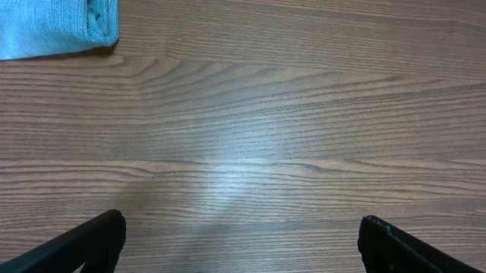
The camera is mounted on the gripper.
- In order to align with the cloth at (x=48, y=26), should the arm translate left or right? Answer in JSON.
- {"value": "left"}
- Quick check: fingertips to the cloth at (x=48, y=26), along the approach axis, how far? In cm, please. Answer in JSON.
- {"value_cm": 18.3}
